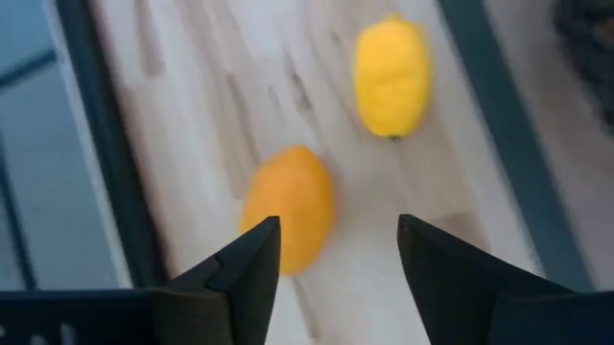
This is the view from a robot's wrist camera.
the yellow fruit at 390,79 estimated length ... 7 centimeters
the yellow fruit at 390,79 width ... 4 centimeters
real distance the yellow fruit at 390,79 to the orange fruit at 287,208 ... 9 centimeters
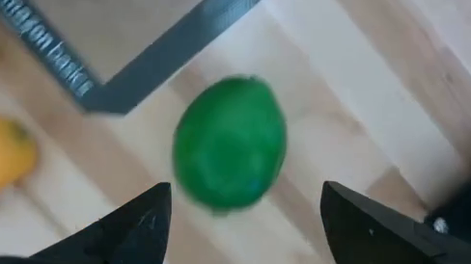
the green lime width ... 7 centimeters
